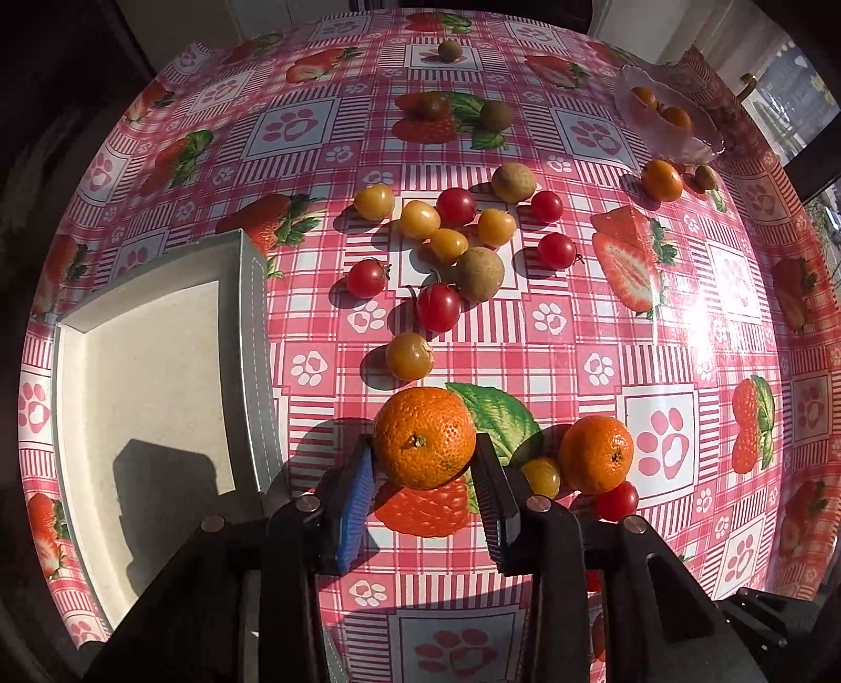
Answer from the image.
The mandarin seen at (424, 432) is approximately 3.6 centimeters in width.
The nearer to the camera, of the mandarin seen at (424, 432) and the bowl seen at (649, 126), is the mandarin.
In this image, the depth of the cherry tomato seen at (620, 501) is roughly 13.2 centimeters.
